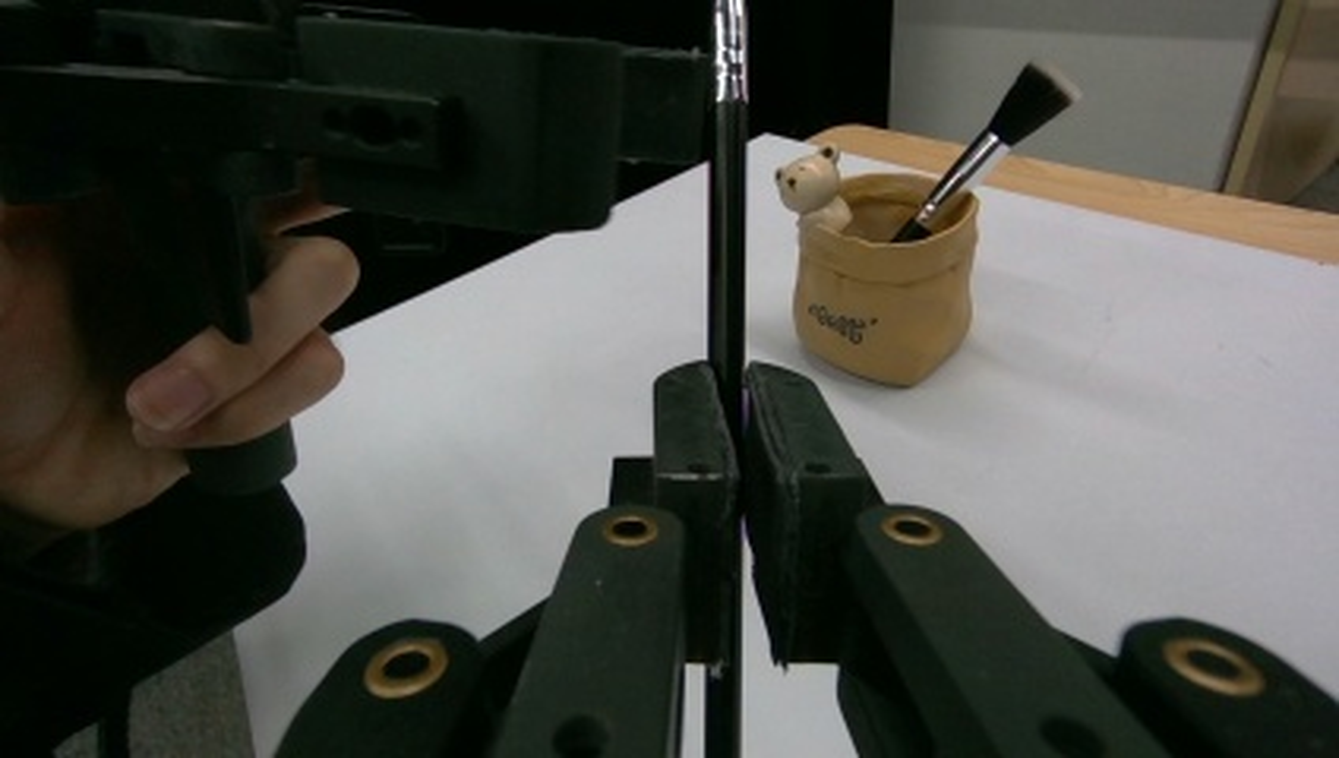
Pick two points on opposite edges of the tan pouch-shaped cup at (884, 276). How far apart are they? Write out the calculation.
True size ≈ 10.1 cm
Edges: (877, 379), (892, 174)
Size in the image = sqrt((892 - 877)^2 + (379 - 174)^2) = 206 px
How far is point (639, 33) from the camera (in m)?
1.113
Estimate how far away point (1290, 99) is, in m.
1.194
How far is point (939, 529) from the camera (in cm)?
7.0
